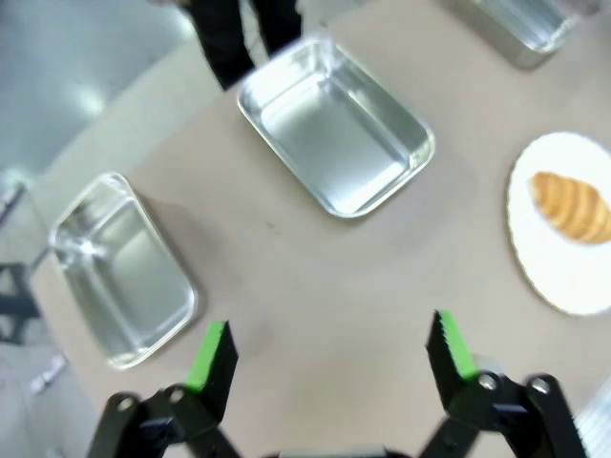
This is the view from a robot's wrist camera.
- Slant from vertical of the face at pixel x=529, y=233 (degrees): 84
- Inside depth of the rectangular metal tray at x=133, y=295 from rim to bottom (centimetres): 5.2
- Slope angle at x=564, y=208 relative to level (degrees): 37
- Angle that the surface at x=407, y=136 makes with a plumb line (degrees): 13
